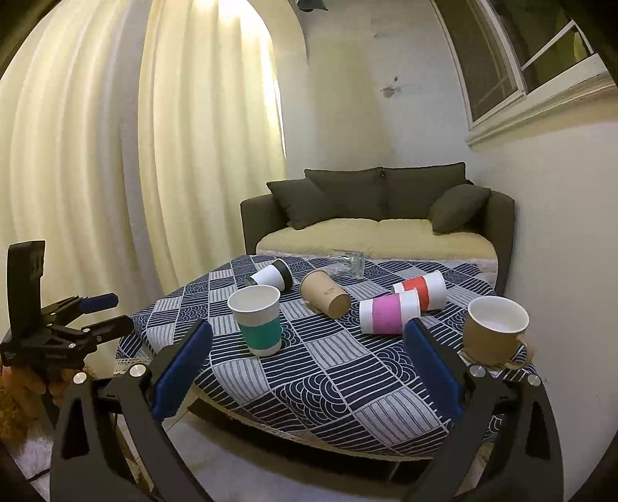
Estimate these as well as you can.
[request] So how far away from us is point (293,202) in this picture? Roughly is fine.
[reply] 4 ft.
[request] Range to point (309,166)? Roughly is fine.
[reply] 6 ft.
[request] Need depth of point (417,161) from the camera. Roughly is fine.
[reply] 5 ft.
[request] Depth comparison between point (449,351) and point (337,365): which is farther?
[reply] Point (337,365).
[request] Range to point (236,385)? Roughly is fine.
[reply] 1 ft.
